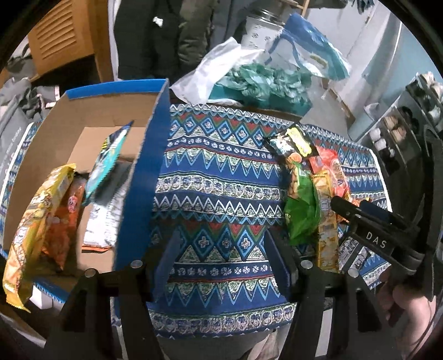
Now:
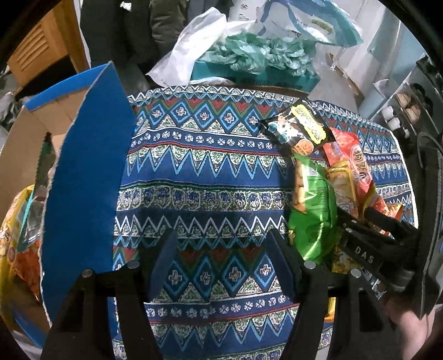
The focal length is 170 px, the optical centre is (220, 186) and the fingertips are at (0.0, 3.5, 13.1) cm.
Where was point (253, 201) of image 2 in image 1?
[258, 193]
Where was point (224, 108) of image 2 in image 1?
[238, 126]
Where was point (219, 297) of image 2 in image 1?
[234, 260]
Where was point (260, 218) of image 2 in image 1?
[263, 205]
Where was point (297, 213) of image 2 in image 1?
[291, 200]
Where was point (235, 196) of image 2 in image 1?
[245, 188]
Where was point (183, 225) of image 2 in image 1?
[211, 204]
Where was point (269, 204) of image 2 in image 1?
[268, 196]
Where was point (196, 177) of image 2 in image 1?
[219, 173]
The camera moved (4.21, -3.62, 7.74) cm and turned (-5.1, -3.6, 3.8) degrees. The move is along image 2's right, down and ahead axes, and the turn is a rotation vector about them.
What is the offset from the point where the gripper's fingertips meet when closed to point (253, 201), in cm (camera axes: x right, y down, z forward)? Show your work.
In image 1: (258, 193)
Lens distortion: small
With the camera's turn undone = (258, 193) rotated by (5.1, 3.6, -3.8) degrees = (269, 175)
Parallax in y = 175 - 201 = -26 px
Pixels from centre = 175 - 186 = -11 px
Depth = (focal length * move down - pixels from centre * move ahead) / parallax = (170 * (-3.62) - (-11) * 7.74) / (-26) = (-615.4 - (-85.14)) / (-26) = -530.26 / (-26) = 20.4 cm
Right of the camera = (x - centre x) * depth / focal length = (253 - 220) * 20.4 / 170 = 4.0 cm
Down from the camera = (y - centre y) * depth / focal length = (201 - 186) * 20.4 / 170 = 1.8 cm
From the fingertips = (right, down, depth) - fingertips = (4.0, 1.8, 20.4) - (0.0, 3.5, 13.1) = (4.0, -1.7, 7.3) cm
Would closing now pinch that exact spot? no
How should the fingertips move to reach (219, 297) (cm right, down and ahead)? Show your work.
In image 1: (234, 260)
Lens distortion: too large to triangulate
Estimated depth: about 15.3 cm
Right of the camera: about -0.1 cm
Down from the camera: about 11.8 cm
From the fingertips = (right, down, depth) - fingertips = (-0.1, 11.8, 15.3) - (0.0, 3.5, 13.1) = (-0.1, 8.3, 2.2) cm
Would closing now pinch that exact spot? no
